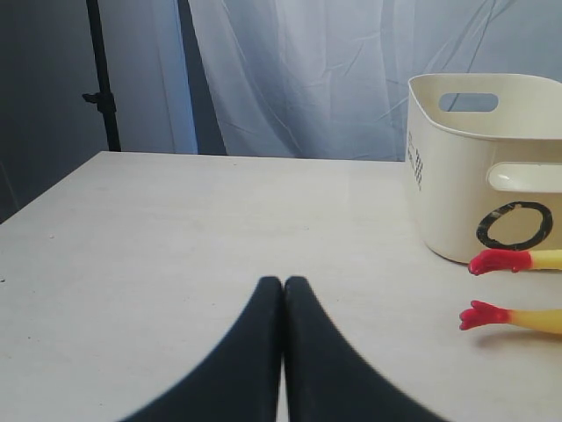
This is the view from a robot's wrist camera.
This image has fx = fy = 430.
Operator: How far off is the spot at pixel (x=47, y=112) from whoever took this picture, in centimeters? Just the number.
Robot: 107.2
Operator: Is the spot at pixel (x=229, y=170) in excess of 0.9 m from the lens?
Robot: no
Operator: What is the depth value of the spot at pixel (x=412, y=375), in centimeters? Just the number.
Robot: 33.0
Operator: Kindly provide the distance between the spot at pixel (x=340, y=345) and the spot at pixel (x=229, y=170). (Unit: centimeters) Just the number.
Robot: 59.3
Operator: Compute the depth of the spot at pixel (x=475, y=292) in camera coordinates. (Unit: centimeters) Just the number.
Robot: 41.0
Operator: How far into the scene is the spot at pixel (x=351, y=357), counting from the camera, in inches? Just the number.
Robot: 3.0
